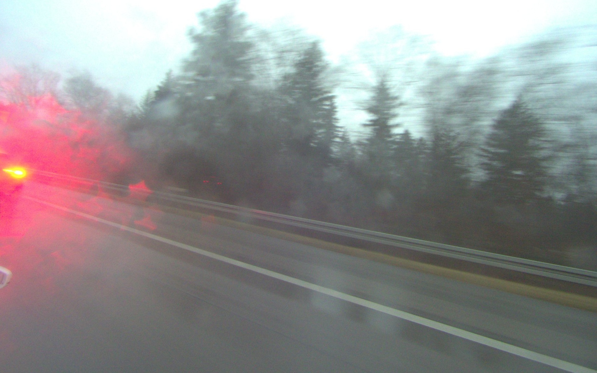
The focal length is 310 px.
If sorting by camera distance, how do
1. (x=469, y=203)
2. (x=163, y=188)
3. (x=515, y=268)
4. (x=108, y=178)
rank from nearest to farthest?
(x=515, y=268)
(x=469, y=203)
(x=163, y=188)
(x=108, y=178)

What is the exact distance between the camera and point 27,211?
26.4ft

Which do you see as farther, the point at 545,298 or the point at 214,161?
the point at 214,161

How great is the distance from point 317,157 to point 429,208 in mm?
13368

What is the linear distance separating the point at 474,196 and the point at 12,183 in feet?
51.2

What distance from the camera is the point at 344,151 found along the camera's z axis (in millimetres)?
44463

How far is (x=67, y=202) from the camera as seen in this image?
751cm

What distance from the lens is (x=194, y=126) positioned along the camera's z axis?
67.2ft

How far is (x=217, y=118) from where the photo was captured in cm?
1934

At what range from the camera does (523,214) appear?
13673mm

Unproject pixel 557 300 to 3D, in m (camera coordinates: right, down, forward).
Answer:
(5.58, 2.20, 6.65)

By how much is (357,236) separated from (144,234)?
5986 mm

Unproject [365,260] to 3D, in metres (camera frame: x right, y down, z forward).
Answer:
(1.88, 1.79, 8.74)

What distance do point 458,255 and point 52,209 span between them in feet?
32.9

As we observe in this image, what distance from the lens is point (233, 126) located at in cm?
1864

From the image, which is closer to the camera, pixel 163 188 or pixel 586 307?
pixel 586 307

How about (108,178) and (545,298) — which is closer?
(545,298)

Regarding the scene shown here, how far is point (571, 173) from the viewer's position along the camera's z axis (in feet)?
42.8

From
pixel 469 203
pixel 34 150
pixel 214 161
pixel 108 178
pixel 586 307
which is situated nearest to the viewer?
pixel 586 307

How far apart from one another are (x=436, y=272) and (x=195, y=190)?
54.2 ft

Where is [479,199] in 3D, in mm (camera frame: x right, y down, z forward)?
(8641, 229, 14737)

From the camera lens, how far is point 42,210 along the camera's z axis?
324 inches

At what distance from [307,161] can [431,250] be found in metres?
27.6
